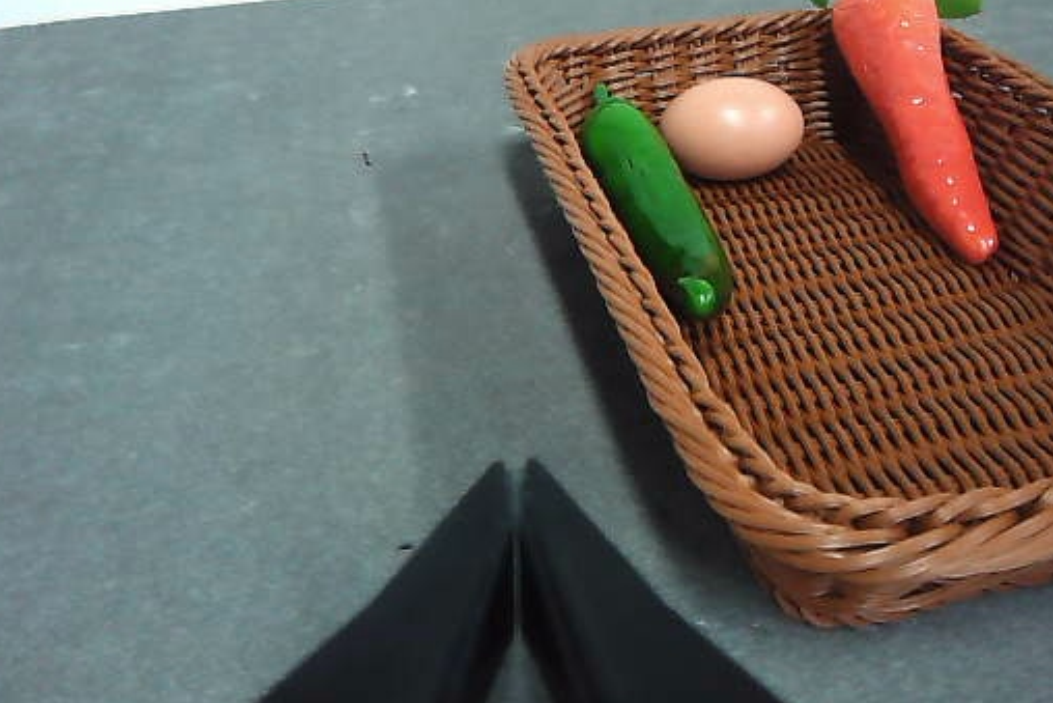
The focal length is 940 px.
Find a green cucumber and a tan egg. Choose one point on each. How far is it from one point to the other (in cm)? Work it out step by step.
Green cucumber: at (658, 200), depth ≈ 34.8 cm
Tan egg: at (730, 125), depth ≈ 38.8 cm
Gap in the image plane ≈ 4.9 cm
Depth gap = 38.8 - 34.8 = 4.0 cm
Straight-line distance = √(gap in the image plane² + depth gap²) = √(4.9² + 4.0²) = 6.3 cm
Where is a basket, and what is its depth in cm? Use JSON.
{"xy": [834, 511], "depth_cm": 18.8}
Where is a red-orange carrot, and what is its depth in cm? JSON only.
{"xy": [915, 104], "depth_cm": 37.5}
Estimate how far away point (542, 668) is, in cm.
10.3
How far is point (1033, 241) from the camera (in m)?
0.340
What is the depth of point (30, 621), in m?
0.255
